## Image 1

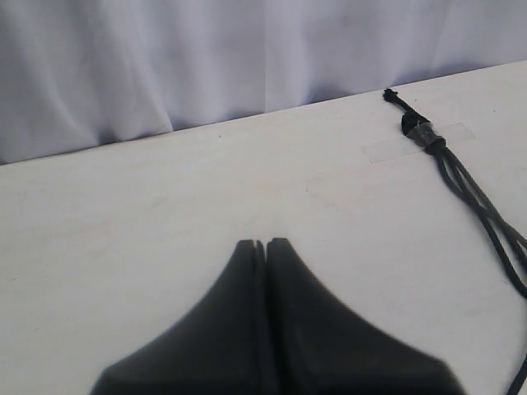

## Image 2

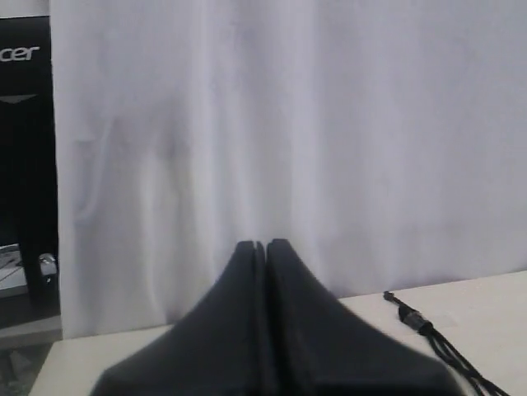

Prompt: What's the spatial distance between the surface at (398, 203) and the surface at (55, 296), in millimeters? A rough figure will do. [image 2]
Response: 696 millimeters

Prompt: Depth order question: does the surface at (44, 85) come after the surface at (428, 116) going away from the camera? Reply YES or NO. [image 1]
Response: NO

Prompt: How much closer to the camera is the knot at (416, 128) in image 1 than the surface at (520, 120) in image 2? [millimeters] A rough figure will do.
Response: 247 millimeters

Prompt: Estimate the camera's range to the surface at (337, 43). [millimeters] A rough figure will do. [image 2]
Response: 673 millimeters

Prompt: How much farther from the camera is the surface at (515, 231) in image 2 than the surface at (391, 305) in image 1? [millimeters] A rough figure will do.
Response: 435 millimeters

